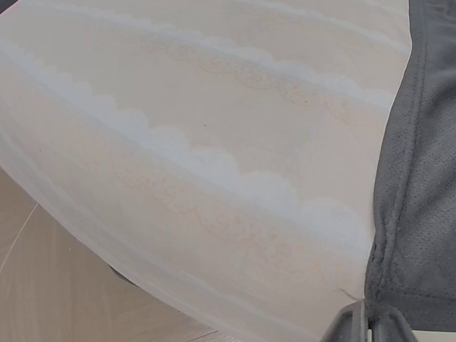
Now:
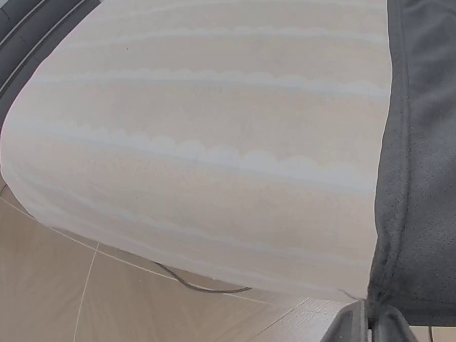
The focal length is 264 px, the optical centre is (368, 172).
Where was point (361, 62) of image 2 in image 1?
[349, 54]
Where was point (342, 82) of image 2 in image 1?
[316, 70]
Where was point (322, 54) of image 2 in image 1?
[305, 35]
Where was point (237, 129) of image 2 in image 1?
[161, 93]
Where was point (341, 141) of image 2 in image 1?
[284, 141]
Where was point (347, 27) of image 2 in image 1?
[347, 17]
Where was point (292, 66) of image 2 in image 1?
[263, 39]
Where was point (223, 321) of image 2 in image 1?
[141, 320]
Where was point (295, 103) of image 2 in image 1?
[245, 79]
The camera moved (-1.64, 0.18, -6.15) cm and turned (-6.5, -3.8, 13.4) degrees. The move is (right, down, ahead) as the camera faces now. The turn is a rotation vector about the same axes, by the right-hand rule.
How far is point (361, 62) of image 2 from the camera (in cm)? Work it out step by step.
Same point in image 1: (349, 54)
Lens distortion: too large to triangulate
Depth by eye ≈ 22.5 cm
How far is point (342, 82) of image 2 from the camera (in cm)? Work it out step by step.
Same point in image 1: (316, 70)
Lens distortion: too large to triangulate
Depth by eye ≈ 21.1 cm
